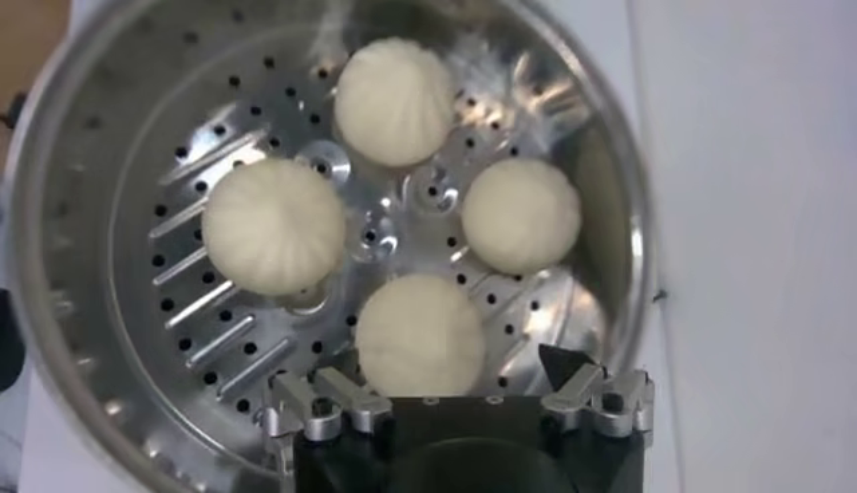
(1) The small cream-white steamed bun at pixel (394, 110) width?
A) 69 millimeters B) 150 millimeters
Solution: A
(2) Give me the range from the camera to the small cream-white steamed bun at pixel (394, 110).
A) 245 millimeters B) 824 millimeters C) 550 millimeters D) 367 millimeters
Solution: A
